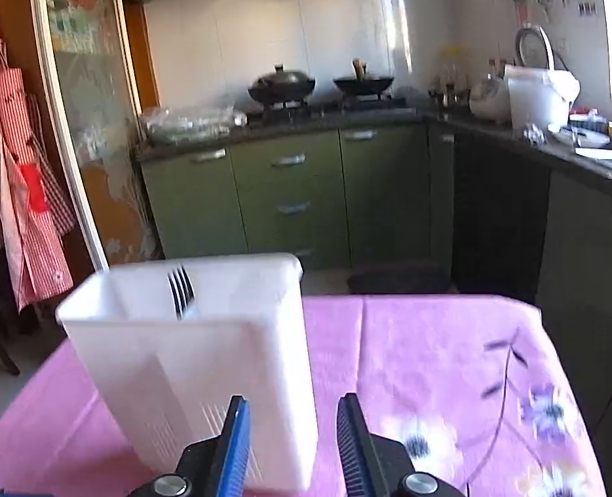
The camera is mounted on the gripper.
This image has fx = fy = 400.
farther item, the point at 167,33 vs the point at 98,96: The point at 167,33
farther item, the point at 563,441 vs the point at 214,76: The point at 214,76
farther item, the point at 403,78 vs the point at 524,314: The point at 403,78
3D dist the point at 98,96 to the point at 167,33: 0.82 m
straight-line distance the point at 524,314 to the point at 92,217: 1.27 m
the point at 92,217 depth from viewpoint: 1.22 m
